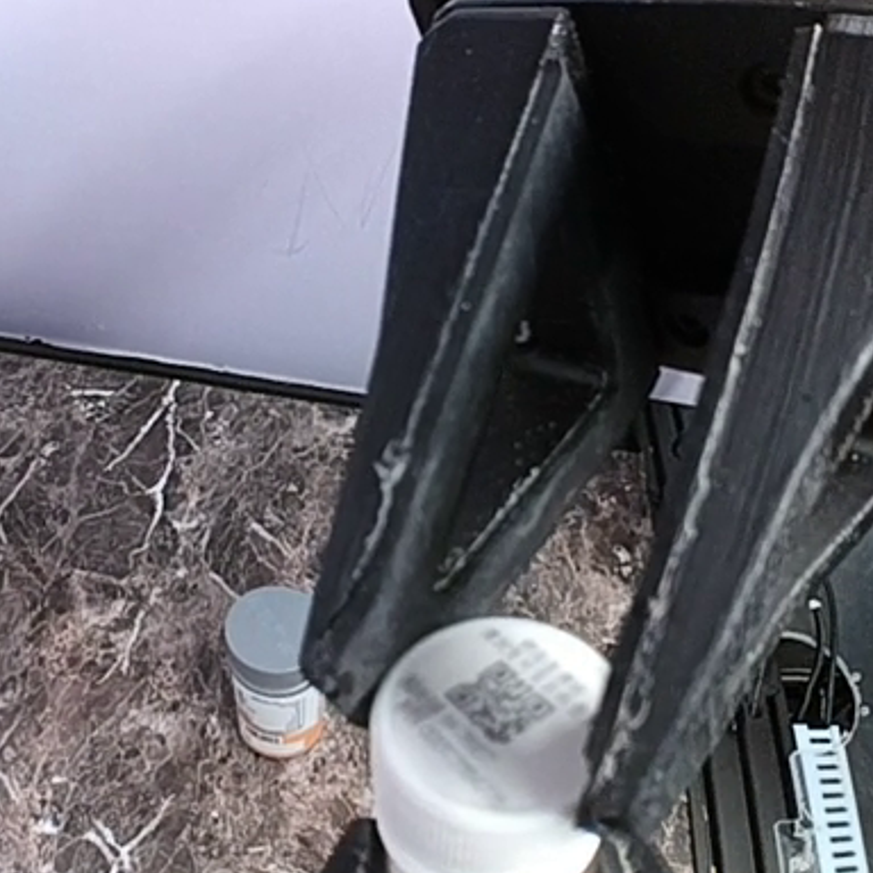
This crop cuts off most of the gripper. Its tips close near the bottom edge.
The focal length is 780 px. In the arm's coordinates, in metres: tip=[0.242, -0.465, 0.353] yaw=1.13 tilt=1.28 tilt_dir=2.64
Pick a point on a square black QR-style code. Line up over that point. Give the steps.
Square black QR-style code: at (499, 701)
Where the gripper would land: (495, 847)
Offset right in the image ≈ -0.005 m
Offset up in the image ≈ 0.004 m
Image right, in the arm's axes = (cos(yaw), sin(yaw)) = (cos(1.13), sin(1.13)) = (0.427, 0.904)
Image up, in the arm's axes = (-sin(yaw), cos(yaw)) = (-0.904, 0.427)
Move = offset right × image right + offset up × image up = -0.005 × (0.427, 0.904) + 0.004 × (-0.904, 0.427) = (-0.006, -0.003) m
New position = tip + move = (0.242, -0.465) + (-0.006, -0.003) = (0.236, -0.468) m
Length of the move = √((-0.006)² + (-0.003)²) = 0.007 m
Already lined up (within 0.02 m)? 0.007 < 0.02, so yes
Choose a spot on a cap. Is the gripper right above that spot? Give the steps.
Cap: at (264, 624)
Where the gripper would land: (495, 847)
Offset right in the image ≈ -0.068 m
Offset up in the image ≈ 0.181 m
Image right, in the arm's axes = (cos(yaw), sin(yaw)) = (cos(1.13), sin(1.13)) = (0.427, 0.904)
Image up, in the arm's axes = (-sin(yaw), cos(yaw)) = (-0.904, 0.427)
Move = offset right × image right + offset up × image up = -0.068 × (0.427, 0.904) + 0.181 × (-0.904, 0.427) = (-0.193, 0.016) m
New position = tip + move = (0.242, -0.465) + (-0.193, 0.016) = (0.049, -0.449) m
Length of the move = √((-0.193)² + 0.016²) = 0.194 m
Lined up (within 0.02 m)? 0.194 ≥ 0.02, so no
